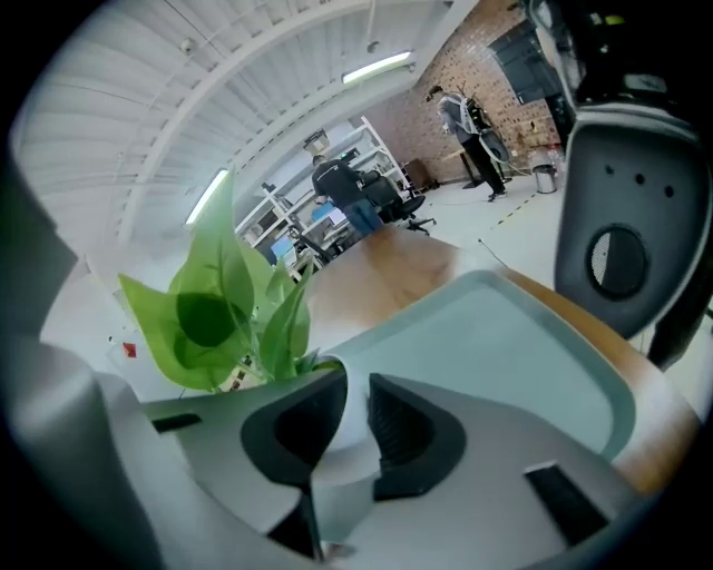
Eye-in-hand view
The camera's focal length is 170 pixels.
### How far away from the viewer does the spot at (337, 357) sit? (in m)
0.26

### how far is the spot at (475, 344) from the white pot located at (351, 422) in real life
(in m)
0.16

